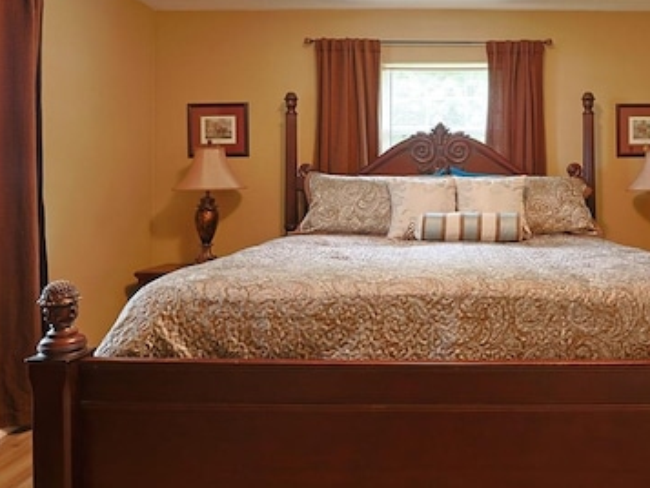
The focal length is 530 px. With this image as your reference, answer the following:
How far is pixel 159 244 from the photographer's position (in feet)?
13.6

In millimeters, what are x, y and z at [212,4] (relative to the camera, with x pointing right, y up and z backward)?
(-764, 1680, -3795)

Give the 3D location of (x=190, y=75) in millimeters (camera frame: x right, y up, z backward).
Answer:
(-937, 1223, -3982)

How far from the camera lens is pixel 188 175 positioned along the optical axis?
12.0ft

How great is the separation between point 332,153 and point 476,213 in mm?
1413

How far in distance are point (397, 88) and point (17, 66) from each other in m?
2.22

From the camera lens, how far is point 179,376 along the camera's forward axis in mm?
1539

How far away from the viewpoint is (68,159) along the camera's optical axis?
322cm

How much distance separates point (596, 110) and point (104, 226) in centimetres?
336

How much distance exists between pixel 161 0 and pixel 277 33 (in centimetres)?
80

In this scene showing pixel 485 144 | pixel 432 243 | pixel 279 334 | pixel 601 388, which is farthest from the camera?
pixel 485 144

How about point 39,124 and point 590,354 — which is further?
point 39,124

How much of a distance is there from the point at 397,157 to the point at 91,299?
2.06 metres

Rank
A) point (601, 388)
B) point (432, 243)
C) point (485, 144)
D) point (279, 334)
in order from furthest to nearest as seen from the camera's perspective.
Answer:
point (485, 144)
point (432, 243)
point (279, 334)
point (601, 388)

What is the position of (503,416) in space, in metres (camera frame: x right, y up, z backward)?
(0.47, -0.45, -1.38)

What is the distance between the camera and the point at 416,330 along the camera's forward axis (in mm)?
1497

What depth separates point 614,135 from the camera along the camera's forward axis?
349 centimetres

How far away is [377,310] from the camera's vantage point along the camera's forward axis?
1.52 m

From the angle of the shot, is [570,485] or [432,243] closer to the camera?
[570,485]

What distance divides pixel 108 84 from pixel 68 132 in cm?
50

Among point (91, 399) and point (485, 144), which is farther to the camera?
point (485, 144)

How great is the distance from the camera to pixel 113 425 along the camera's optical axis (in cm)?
159

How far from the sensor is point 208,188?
357 cm
